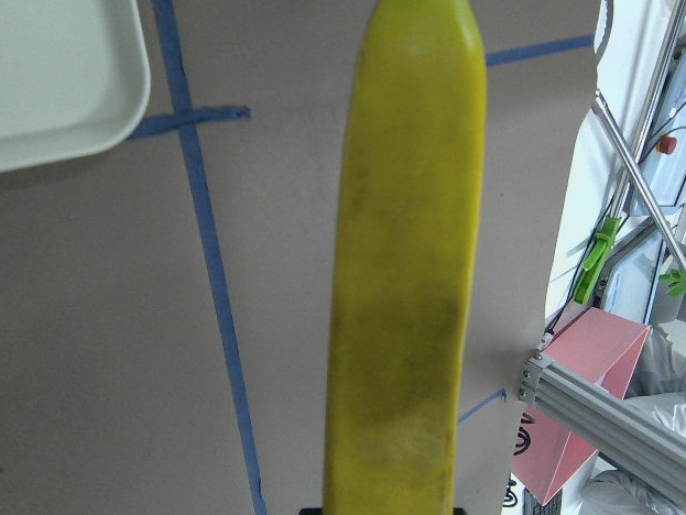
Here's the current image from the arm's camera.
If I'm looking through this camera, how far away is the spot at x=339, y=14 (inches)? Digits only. 11.8
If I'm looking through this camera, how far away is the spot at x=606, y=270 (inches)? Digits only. 37.7
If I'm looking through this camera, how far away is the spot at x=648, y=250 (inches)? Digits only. 39.6
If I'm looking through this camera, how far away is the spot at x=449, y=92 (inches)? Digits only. 3.7
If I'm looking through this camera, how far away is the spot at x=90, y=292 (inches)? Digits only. 10.6
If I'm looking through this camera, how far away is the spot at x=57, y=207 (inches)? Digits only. 9.6
